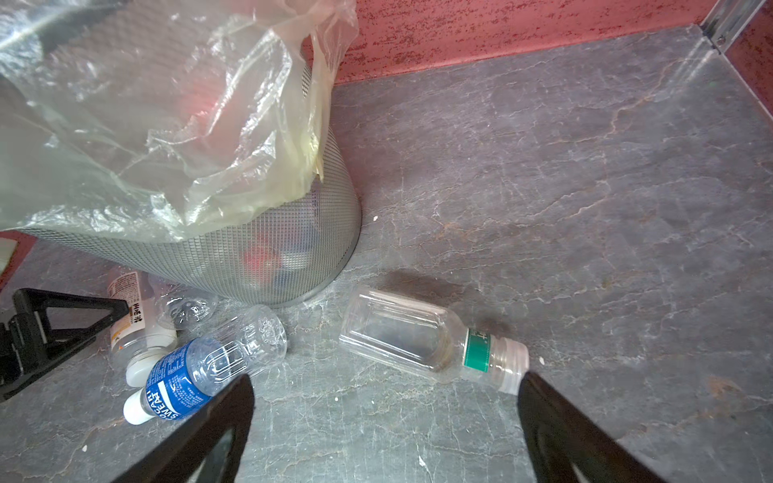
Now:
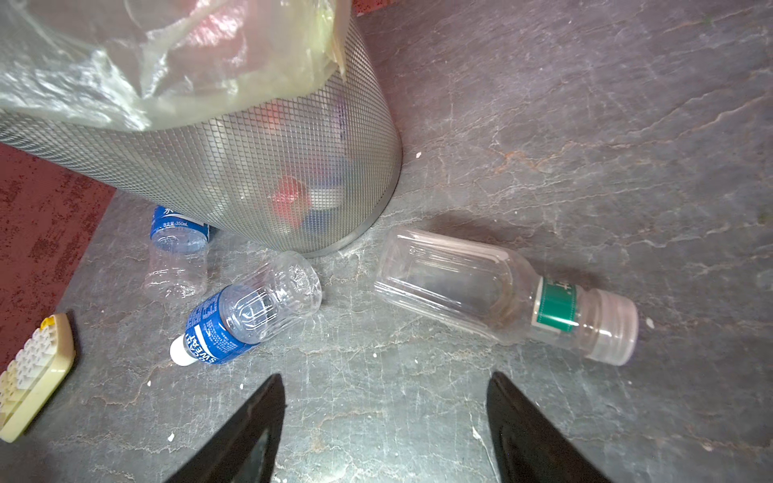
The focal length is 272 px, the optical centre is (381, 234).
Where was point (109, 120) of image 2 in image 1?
[153, 236]
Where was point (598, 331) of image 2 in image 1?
[504, 370]
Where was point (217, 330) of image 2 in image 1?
[183, 385]
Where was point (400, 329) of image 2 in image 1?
[359, 373]
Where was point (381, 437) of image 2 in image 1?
[341, 475]
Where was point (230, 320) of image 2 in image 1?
[197, 374]
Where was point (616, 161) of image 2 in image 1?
[519, 236]
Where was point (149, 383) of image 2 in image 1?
[84, 448]
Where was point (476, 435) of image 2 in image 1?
[422, 462]
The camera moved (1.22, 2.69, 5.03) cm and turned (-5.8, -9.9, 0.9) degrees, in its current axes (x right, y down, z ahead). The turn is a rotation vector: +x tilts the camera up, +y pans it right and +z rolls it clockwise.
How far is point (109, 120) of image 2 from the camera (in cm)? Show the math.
Match in image 1: (153, 236)
Lens distortion: small
With the camera's turn undone = (153, 236) rotated by (5.8, 9.9, -0.9) degrees = (223, 213)
Parallax in x = 223 - 109 = 114 px
Pixels from centre = 223 - 381 = -158 px
Depth = (focal length * move right - pixels from centre * move ahead) / parallax = (272 * 1.22 - (-158) * 5.03) / 114 = (331.84 - (-794.74)) / 114 = 1126.58 / 114 = 9.9 cm
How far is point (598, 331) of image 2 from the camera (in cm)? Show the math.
Match in image 1: (504, 370)
Lens distortion: small, but non-square pixels can throw off triangulation
Estimated depth ~ 15.8 cm
